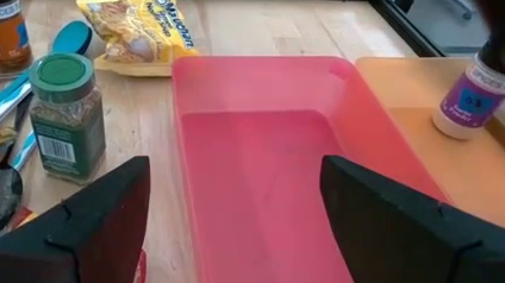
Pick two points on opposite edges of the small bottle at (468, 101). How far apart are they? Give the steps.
Actual size ~ 8.5 cm
Edge pixels: (441, 131), (498, 70)
Apparent size = sqrt((498 - 441)**2 + (131 - 70)**2) = 83 px
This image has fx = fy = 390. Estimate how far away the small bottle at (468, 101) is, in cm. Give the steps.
Distance = focal length * actual size / apparent size = 390 * 8.5 / 83 = 39.9 cm
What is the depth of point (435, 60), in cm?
41.8
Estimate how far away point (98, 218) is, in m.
0.07
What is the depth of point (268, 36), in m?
0.54
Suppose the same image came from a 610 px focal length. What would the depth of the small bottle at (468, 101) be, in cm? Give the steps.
Distance = focal length * actual size / apparent size = 610 * 8.5 / 83 = 62.5 cm
